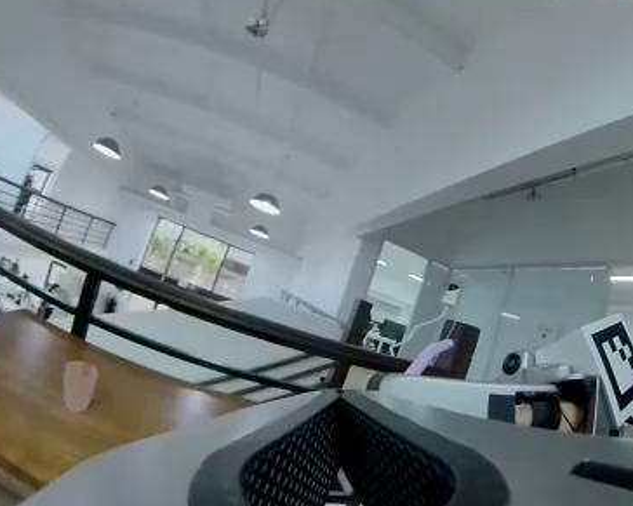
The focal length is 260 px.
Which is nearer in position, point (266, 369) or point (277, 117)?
point (266, 369)

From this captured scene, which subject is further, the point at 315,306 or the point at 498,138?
the point at 315,306

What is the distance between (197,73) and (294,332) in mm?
4744

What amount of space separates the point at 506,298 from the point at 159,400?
12.776 ft

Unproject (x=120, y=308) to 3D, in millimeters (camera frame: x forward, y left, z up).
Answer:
(6999, 5976, -1662)

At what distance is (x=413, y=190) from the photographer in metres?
2.293

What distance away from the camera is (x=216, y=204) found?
719.2 centimetres

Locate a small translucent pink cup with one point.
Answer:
(80, 385)

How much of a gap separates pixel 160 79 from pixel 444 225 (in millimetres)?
5594

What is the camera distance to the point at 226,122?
190.75 inches

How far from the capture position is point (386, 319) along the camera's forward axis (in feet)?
15.103

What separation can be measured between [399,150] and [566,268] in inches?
97.66

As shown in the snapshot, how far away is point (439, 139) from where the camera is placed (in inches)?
83.28

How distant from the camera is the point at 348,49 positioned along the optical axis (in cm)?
262.8

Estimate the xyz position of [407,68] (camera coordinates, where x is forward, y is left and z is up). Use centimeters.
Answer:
(256.4, -101.8, 213.8)

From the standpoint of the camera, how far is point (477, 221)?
3389 millimetres

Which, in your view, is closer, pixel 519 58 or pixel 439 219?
pixel 519 58

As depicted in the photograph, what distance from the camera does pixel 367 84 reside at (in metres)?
3.047
